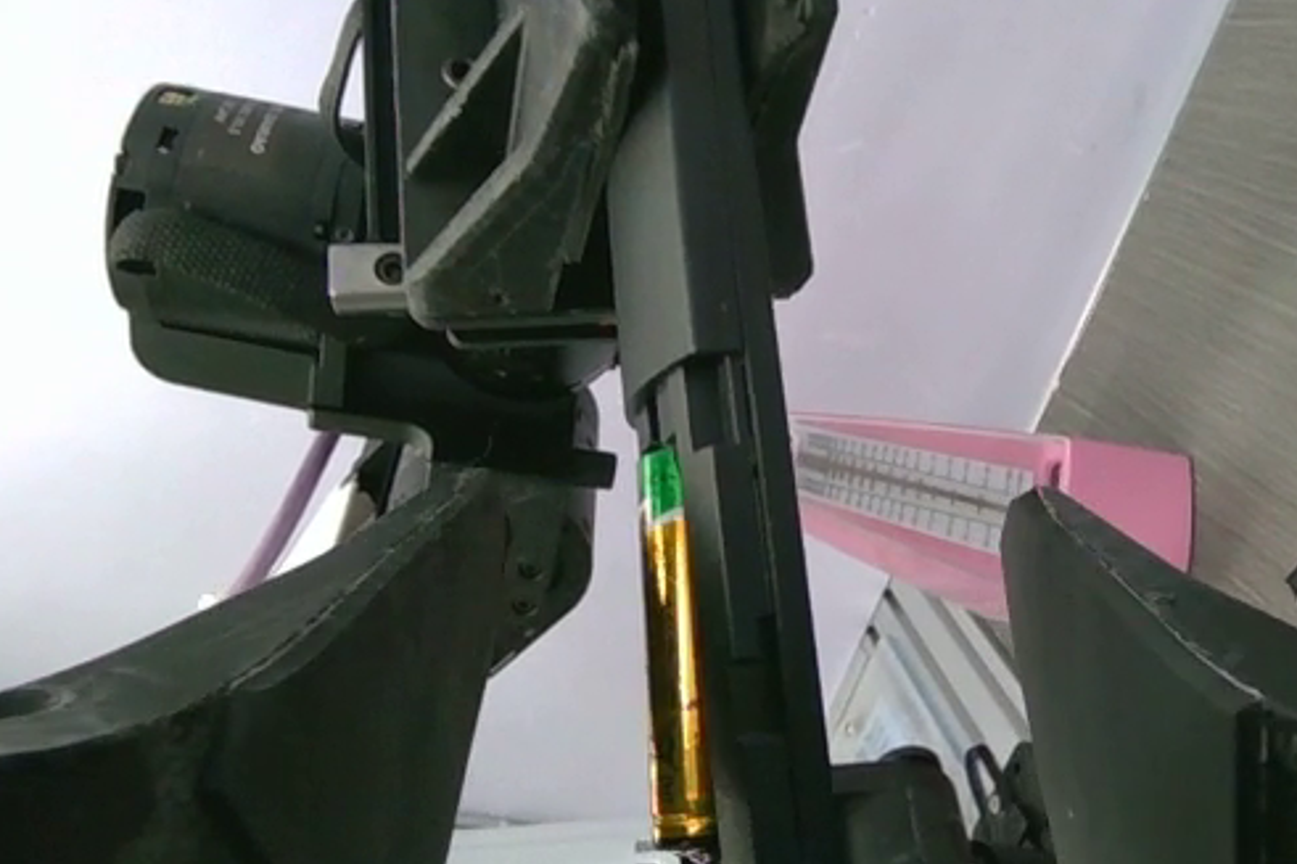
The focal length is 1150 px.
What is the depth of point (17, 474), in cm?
64.4
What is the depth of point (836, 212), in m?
0.689
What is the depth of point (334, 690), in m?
0.092
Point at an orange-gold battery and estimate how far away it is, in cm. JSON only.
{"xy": [669, 653], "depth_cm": 12.3}
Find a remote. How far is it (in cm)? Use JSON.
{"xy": [701, 241], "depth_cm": 11.8}
